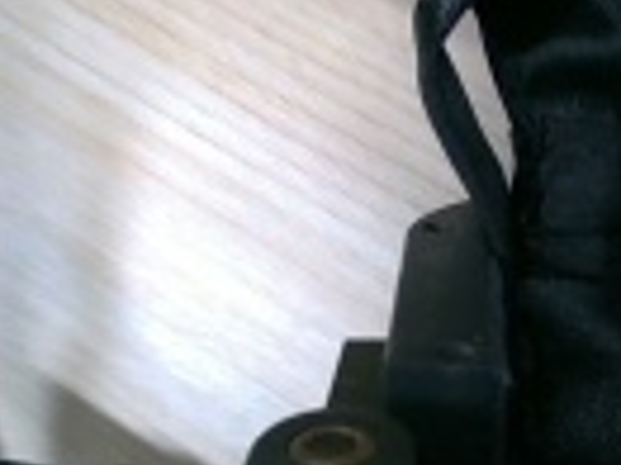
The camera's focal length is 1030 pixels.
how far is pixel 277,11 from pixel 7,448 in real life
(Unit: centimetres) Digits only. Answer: 6.9
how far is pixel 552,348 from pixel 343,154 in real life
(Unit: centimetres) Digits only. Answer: 5.3
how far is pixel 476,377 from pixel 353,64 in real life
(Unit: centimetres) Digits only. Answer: 7.1
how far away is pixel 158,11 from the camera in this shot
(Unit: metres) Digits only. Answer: 0.146
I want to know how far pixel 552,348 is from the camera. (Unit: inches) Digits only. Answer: 3.6
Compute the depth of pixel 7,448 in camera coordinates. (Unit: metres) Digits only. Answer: 0.148
